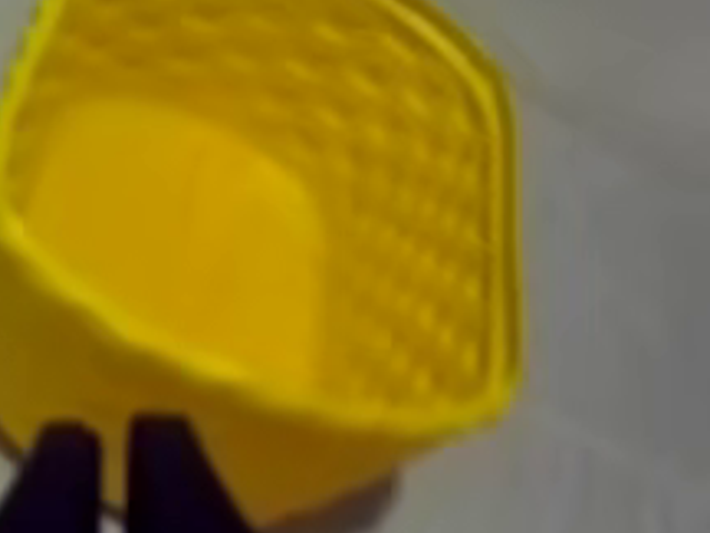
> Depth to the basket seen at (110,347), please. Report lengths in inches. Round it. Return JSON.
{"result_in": 13}
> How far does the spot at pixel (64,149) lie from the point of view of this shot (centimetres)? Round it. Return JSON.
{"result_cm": 49}
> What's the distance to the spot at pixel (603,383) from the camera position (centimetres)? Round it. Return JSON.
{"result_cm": 58}
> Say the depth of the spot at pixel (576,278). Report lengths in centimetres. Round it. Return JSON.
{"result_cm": 61}
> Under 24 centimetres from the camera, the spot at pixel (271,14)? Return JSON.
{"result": false}
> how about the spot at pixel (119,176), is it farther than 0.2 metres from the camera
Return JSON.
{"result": true}
